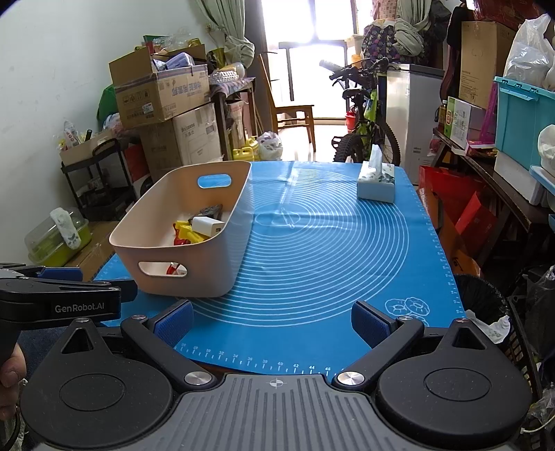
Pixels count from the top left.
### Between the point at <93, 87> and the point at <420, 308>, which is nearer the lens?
point at <420, 308>

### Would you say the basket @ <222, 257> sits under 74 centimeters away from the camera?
yes

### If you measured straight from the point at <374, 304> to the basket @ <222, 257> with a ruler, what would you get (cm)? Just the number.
22.8

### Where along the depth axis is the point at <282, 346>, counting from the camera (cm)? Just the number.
31.7

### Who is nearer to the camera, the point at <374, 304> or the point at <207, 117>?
point at <374, 304>

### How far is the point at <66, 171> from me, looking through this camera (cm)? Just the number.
95.9

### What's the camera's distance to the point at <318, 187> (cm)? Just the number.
65.9

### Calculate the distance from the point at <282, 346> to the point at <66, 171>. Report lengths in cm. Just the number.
134.6

